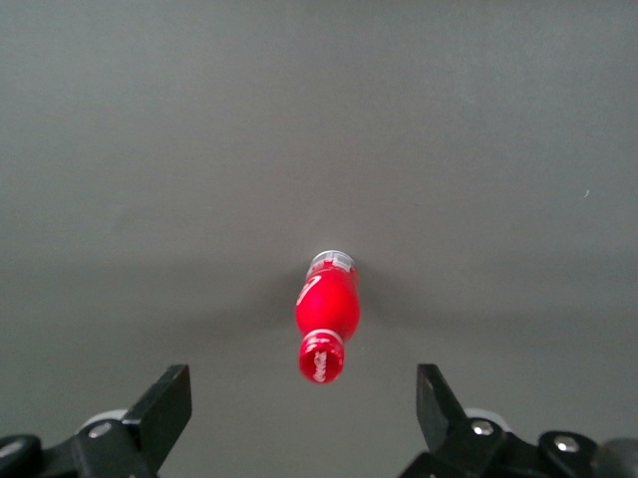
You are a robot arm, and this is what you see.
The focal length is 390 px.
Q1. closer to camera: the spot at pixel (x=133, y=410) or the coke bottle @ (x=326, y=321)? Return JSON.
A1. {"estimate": "spot at pixel (x=133, y=410)"}

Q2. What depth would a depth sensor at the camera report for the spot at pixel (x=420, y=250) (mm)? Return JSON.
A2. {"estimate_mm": 410}

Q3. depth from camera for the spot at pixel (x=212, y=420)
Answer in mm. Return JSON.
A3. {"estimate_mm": 465}

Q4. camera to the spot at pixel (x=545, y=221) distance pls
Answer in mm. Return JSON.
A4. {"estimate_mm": 398}

